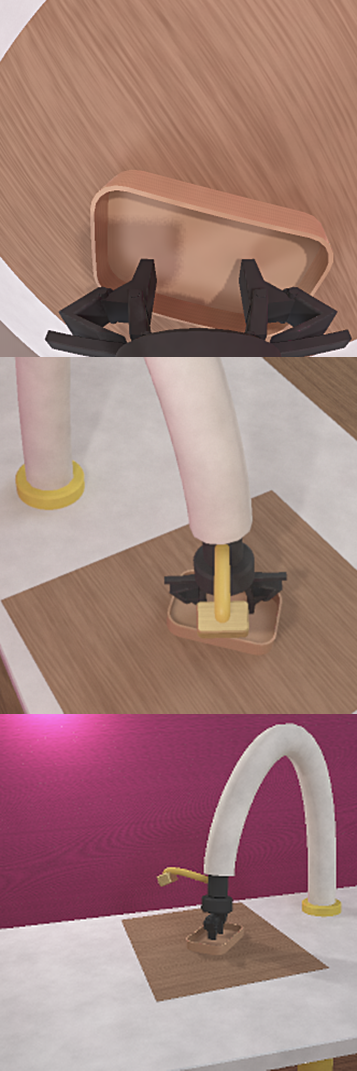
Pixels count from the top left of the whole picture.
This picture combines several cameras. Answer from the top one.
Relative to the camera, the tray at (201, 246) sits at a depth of 13.7 cm.
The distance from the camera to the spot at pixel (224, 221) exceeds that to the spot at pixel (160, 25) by 2.7 cm.
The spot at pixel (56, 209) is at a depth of 15.6 cm.
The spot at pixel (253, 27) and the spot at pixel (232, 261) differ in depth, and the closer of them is the spot at pixel (253, 27).
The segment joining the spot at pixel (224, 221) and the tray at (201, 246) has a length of 2.1 cm.
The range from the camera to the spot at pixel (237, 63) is 10.0 cm.
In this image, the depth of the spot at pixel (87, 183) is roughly 14.1 cm.
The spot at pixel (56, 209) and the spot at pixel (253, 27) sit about 14.9 cm from each other.
